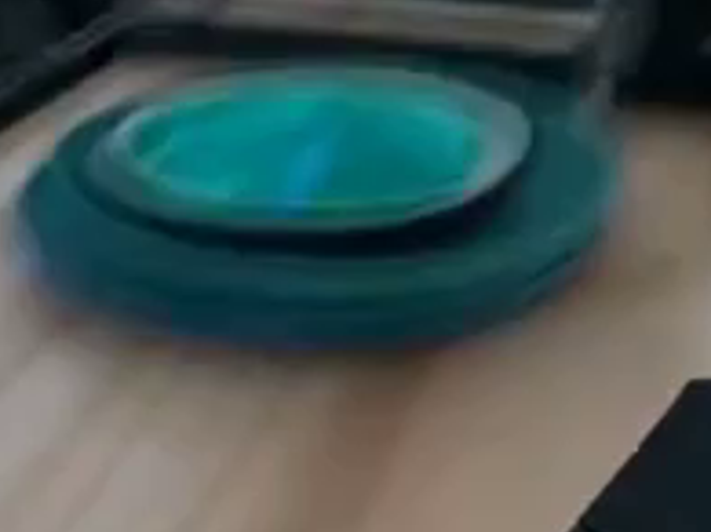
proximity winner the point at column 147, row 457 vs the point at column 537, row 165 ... the point at column 147, row 457
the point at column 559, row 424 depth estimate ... 41.2 centimetres
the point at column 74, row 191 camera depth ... 51.7 centimetres
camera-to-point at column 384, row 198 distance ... 54.2 centimetres
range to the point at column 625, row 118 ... 69.6 centimetres
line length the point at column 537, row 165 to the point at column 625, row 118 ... 17.3 centimetres
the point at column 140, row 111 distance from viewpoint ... 57.5 centimetres
